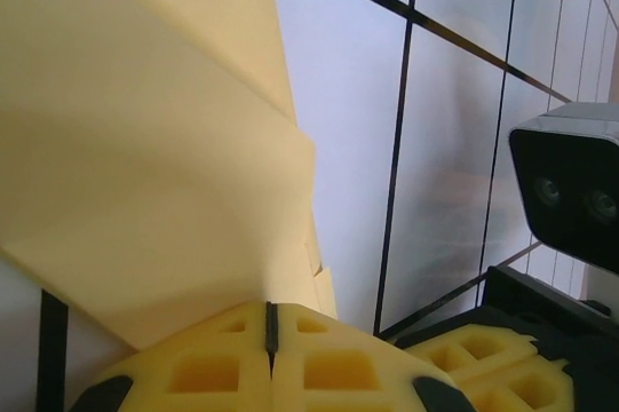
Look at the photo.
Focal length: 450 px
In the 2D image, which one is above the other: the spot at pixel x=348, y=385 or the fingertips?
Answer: the fingertips
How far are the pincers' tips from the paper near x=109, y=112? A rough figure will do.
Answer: 6 centimetres
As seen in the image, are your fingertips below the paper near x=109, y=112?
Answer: yes
